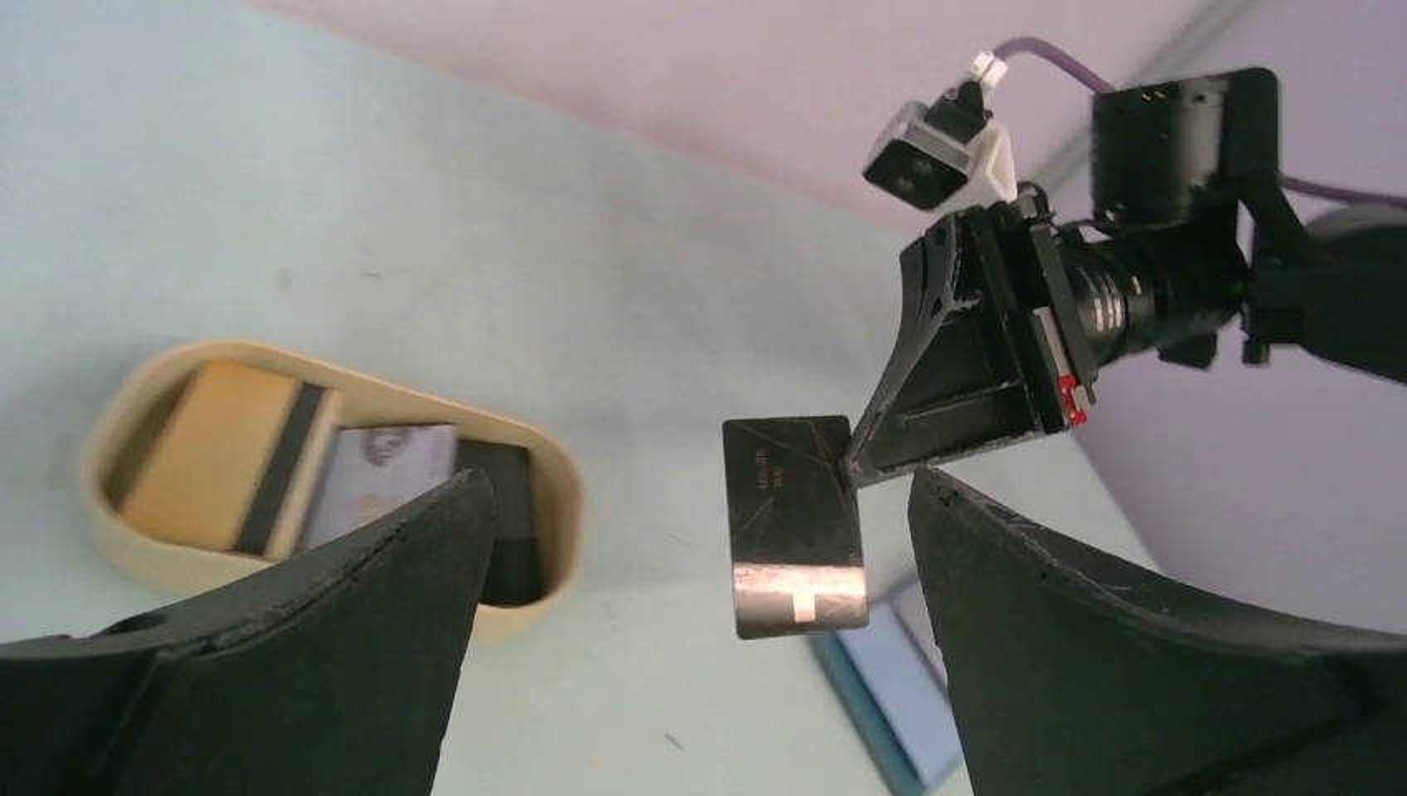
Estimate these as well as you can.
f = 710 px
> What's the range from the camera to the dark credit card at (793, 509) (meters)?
0.277 m
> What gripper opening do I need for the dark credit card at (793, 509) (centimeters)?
5.1 cm
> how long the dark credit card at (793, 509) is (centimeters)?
8.3 cm
